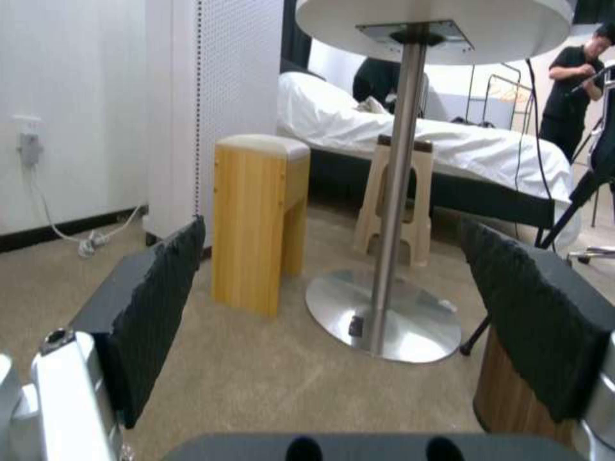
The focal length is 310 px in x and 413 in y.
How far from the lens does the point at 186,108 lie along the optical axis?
117.2 cm

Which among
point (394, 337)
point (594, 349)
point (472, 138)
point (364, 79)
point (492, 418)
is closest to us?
point (594, 349)

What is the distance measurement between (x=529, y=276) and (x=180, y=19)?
129.5 centimetres

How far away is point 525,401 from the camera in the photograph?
25.36 inches

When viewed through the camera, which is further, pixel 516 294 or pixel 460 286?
pixel 460 286

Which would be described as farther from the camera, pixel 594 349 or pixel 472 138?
pixel 472 138

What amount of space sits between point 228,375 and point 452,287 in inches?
41.73

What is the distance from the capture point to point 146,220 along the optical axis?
54.50 inches

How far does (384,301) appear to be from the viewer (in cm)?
113.4

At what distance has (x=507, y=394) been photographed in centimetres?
67.4

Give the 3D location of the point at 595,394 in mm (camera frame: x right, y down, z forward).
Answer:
(66, 28, 71)

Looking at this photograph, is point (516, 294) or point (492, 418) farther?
point (492, 418)

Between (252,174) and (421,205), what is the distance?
0.962 metres

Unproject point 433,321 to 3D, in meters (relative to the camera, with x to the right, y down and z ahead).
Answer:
(0.443, 0.240, 1.107)

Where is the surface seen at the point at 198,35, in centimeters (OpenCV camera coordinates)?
(-39.2, -52.6, 110.7)

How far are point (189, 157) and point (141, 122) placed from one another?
0.655m

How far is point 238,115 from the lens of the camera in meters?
1.355

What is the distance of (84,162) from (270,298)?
105.9cm

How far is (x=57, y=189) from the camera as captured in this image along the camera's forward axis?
1.330m

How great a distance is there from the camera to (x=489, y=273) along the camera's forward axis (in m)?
0.106

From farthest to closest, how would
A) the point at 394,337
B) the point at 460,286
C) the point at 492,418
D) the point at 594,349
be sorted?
the point at 460,286 → the point at 394,337 → the point at 492,418 → the point at 594,349

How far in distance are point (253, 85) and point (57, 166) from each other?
87.1 centimetres

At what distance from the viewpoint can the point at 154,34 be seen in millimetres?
1191
